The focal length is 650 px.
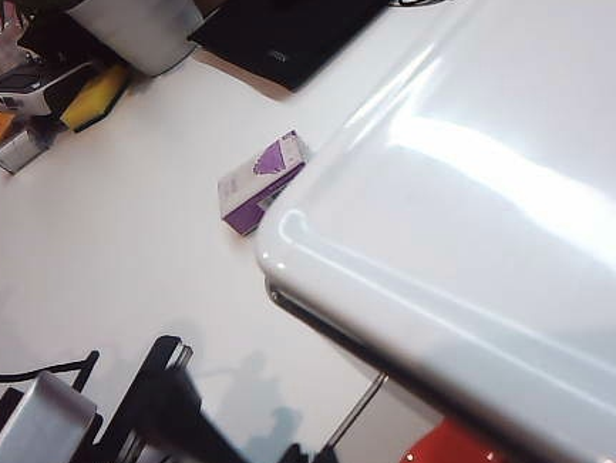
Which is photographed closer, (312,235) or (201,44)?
(312,235)

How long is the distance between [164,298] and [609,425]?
1.503ft

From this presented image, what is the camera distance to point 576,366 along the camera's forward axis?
0.271 ft

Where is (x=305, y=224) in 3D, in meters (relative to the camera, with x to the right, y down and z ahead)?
(-0.001, -0.002, 0.145)

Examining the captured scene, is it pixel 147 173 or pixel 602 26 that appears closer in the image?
pixel 602 26

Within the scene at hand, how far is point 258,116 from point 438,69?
502 mm

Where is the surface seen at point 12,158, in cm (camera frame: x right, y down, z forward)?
(-45.9, -11.4, 106.6)

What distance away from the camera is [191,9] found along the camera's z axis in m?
0.958

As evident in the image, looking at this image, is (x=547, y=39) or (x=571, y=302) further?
(x=547, y=39)

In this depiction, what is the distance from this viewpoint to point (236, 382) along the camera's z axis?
0.388 metres

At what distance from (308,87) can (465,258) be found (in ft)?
1.740

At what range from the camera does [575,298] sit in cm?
8.9

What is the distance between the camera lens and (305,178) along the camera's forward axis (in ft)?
0.518

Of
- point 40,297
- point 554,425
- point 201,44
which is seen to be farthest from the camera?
point 201,44

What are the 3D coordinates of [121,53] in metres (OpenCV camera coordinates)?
(-0.265, -0.255, 0.957)

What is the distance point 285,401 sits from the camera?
0.353m

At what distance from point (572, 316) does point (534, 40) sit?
7.7 centimetres

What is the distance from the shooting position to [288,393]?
0.355m

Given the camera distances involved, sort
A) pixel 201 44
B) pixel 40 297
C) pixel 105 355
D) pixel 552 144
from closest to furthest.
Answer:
pixel 552 144 → pixel 105 355 → pixel 40 297 → pixel 201 44

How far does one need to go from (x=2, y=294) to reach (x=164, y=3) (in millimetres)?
442

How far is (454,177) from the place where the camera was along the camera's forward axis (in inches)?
4.92

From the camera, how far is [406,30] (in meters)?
0.573

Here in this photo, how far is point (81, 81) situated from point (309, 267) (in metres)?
1.029
